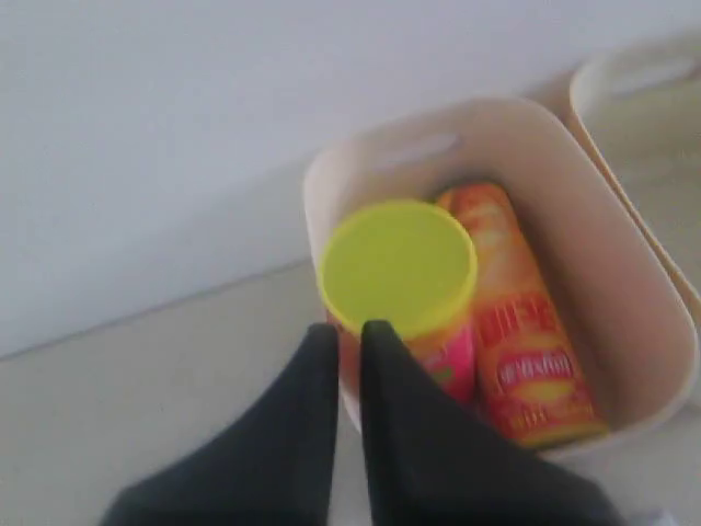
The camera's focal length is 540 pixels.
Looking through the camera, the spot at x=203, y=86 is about 348 mm away.
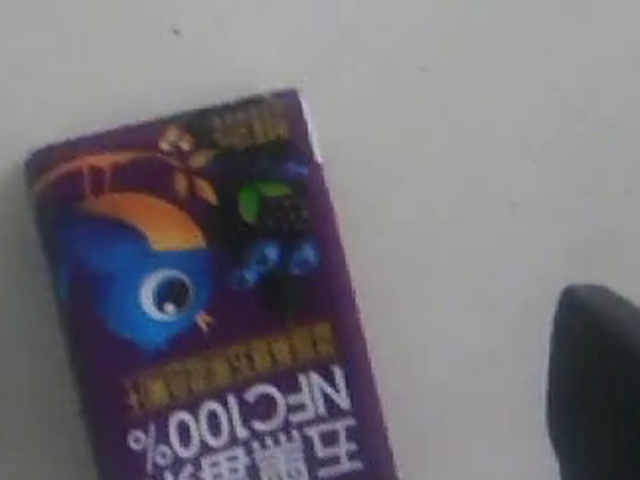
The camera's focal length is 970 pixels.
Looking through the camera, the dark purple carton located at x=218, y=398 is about 149 mm away.
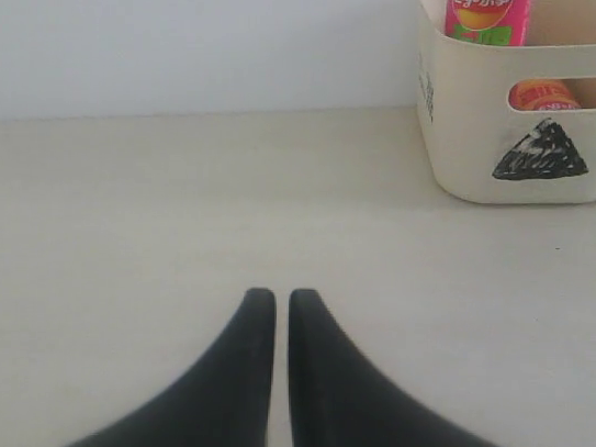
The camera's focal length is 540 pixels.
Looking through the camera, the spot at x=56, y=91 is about 625 mm away.
